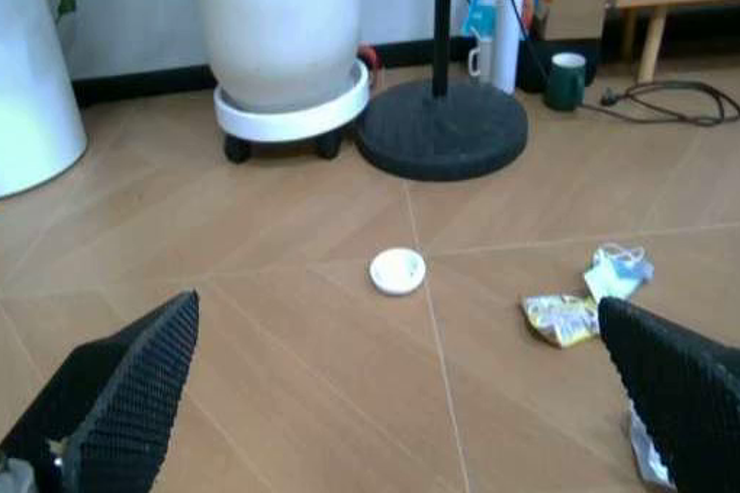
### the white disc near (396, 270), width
96 millimetres

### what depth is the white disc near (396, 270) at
803 millimetres

